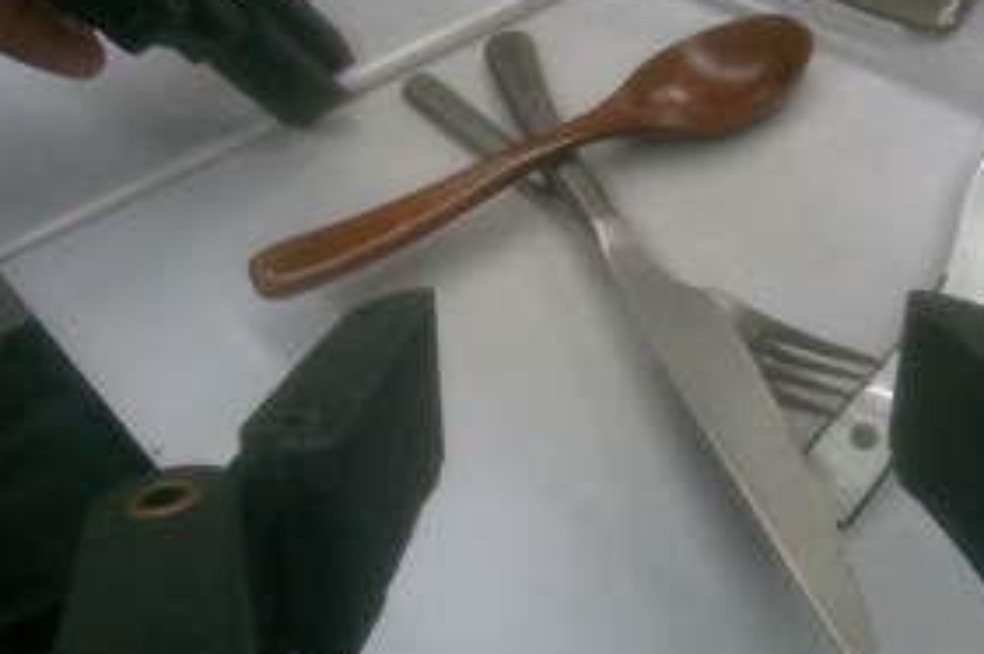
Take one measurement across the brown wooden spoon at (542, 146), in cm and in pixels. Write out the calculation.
Actual span ≈ 17.5 cm
Edge pixels: (254, 255), (811, 46)
Apparent span = sqrt((811 - 254)^2 + (255 - 46)^2) = 595 px
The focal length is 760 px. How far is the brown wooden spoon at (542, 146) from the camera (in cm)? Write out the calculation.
Distance = focal length * actual span / apparent span = 760 * 17.5 / 595 = 22.4 cm
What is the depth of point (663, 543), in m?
0.174
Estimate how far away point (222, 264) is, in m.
0.236
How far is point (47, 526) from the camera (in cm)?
27.2
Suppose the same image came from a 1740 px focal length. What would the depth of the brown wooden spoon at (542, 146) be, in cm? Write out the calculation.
Distance = focal length * actual span / apparent span = 1740 * 17.5 / 595 = 51.2 cm
